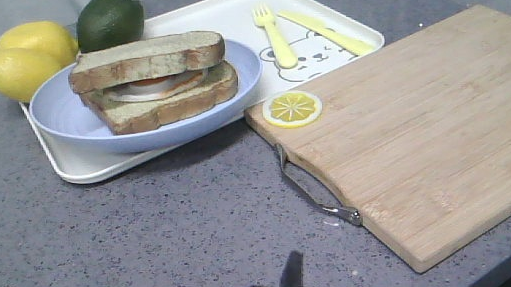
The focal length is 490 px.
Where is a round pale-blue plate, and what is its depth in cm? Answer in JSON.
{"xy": [72, 118], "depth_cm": 50.0}
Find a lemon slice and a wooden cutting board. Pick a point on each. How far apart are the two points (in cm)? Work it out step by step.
Lemon slice: at (294, 107), depth: about 46.4 cm
Wooden cutting board: at (441, 124), depth: about 43.1 cm
Gap across the image: about 13.0 cm
Depth gap = 46.4 - 43.1 = 3.3 cm
Straight-line distance = sqrt(gap across the image^2 + depth gap^2) = sqrt(13.0^2 + 3.3^2) = 13.4 cm
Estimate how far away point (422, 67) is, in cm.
49.9
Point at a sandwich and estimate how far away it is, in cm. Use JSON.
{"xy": [157, 83], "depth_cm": 45.1}
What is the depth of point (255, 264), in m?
0.361
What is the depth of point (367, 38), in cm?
57.1
